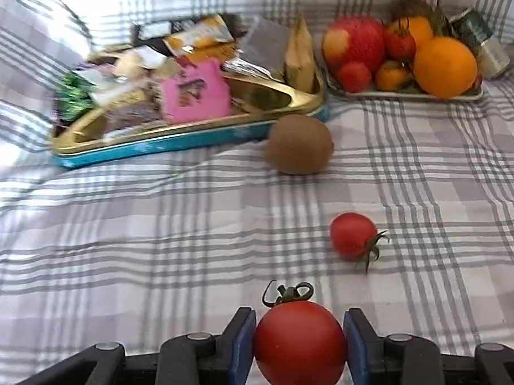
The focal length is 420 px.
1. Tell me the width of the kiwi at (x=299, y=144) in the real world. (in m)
0.057 m
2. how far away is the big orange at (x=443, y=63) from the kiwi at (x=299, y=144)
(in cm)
18.3 cm
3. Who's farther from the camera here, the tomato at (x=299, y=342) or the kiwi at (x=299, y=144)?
the kiwi
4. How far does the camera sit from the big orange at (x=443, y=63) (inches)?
15.6 in
